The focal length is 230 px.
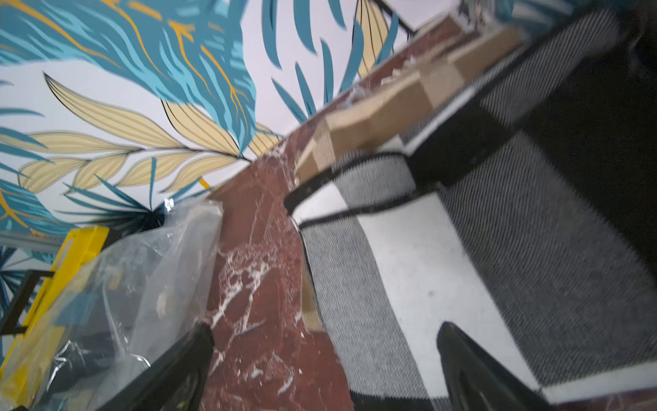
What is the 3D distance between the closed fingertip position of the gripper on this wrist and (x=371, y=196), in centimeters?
12.8

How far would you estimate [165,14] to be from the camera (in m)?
0.35

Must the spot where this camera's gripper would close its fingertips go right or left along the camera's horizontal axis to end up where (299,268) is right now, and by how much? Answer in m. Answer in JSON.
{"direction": "left", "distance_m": 0.037}

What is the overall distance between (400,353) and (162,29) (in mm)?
520

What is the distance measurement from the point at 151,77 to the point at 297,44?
0.874ft

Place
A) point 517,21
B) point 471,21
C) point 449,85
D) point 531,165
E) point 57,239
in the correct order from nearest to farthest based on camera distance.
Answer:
1. point 531,165
2. point 449,85
3. point 517,21
4. point 471,21
5. point 57,239

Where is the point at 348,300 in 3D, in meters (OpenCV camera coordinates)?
(0.026, 0.091, 0.230)

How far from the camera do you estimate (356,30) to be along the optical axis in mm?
406

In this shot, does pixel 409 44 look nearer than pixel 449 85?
No

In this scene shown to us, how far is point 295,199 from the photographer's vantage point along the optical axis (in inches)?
10.26

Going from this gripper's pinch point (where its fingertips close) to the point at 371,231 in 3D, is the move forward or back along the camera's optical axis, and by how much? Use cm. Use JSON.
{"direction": "forward", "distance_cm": 11.5}

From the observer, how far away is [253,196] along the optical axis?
1.672 ft

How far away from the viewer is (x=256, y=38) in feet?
1.28

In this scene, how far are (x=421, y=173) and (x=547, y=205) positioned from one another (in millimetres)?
84

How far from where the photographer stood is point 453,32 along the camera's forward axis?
35.6cm

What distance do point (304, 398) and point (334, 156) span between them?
0.942 feet

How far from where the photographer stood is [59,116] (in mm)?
437

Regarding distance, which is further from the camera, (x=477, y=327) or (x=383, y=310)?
(x=383, y=310)

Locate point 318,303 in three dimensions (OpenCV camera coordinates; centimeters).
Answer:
(-0.5, 10.3, 25.2)

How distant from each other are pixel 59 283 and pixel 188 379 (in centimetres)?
71.7

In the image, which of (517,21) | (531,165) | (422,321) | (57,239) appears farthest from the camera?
(57,239)

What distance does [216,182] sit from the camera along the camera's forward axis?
64.1 cm

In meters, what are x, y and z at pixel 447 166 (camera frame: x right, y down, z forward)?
(0.101, -0.027, 0.186)

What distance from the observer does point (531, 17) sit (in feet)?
1.01

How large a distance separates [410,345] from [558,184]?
0.16 m

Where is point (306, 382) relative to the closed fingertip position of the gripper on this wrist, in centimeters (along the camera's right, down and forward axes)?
(-2.2, 16.8, 20.5)

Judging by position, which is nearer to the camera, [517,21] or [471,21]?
[517,21]
